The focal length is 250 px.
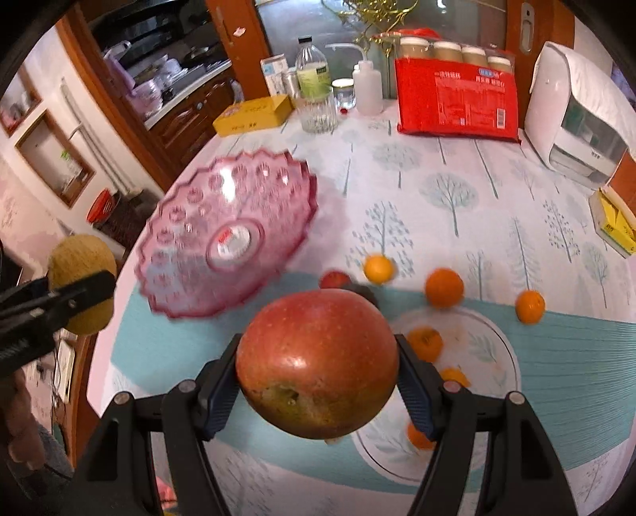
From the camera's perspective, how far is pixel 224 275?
0.315 meters

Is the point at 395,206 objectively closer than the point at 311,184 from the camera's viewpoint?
No

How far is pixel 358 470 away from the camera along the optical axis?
188 millimetres

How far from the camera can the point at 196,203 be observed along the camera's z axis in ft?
1.177

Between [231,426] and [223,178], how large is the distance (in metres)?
0.367

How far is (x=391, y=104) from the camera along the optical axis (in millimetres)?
472

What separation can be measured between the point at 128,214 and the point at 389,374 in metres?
1.476

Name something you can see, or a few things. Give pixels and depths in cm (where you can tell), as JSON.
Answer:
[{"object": "yellow box", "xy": [614, 222]}, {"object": "bowl", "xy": [191, 246], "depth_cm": 34.8}, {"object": "white plate", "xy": [497, 345], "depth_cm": 21.6}, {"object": "pear", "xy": [82, 257]}, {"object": "red apple", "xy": [318, 361], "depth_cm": 7.4}]

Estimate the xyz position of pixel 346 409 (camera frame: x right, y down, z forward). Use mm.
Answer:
(9, 47, 74)

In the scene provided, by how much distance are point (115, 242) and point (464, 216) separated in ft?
5.272

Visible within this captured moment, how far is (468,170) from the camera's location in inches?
13.25

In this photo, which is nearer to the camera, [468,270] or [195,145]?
[468,270]

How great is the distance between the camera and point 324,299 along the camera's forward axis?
91 millimetres

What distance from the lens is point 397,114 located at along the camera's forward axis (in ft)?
1.449

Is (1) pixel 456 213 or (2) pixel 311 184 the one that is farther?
(1) pixel 456 213

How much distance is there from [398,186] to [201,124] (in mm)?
1496

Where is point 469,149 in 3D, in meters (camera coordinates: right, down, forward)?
(0.293, -0.242, 0.361)

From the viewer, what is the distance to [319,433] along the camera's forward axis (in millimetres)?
78
